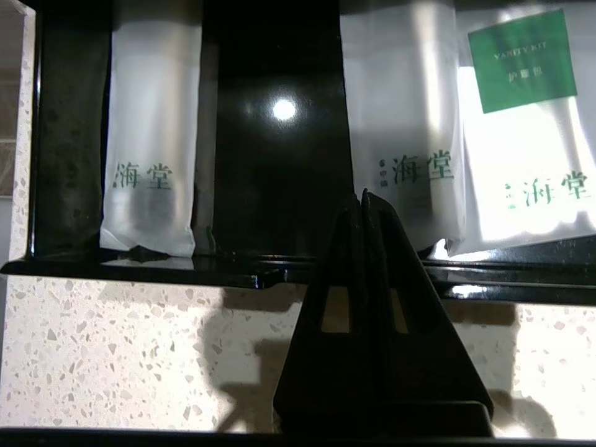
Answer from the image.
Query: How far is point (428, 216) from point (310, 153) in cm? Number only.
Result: 5.4
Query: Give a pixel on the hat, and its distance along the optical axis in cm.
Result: Hat not visible.
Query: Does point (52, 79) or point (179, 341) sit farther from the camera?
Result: point (179, 341)
